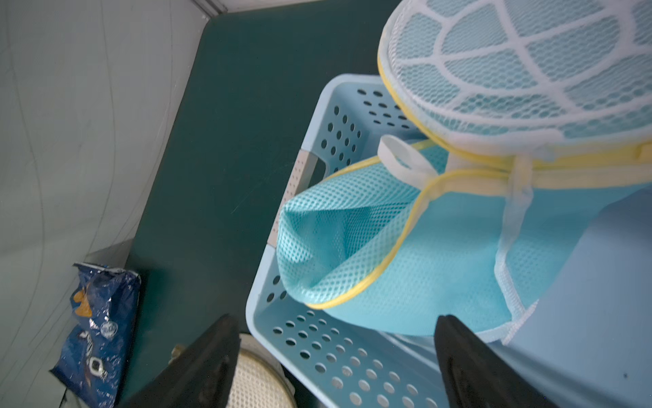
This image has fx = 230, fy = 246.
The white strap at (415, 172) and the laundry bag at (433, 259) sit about 61 millimetres from each other.
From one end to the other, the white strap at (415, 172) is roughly 35 millimetres.
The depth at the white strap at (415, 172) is 125 millimetres.
